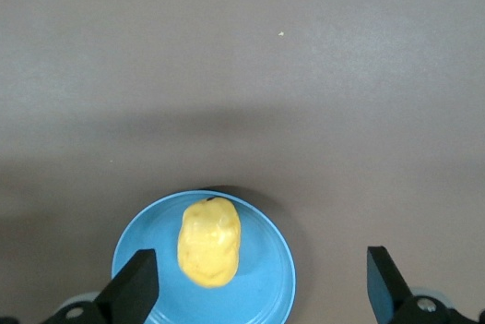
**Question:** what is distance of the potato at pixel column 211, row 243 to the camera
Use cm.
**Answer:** 34

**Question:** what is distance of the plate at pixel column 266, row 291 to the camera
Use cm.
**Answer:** 39

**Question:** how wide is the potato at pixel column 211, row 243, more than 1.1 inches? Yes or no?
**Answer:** Yes

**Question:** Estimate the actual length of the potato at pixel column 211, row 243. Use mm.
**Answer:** 89

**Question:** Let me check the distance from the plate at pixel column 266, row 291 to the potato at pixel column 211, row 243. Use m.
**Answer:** 0.10

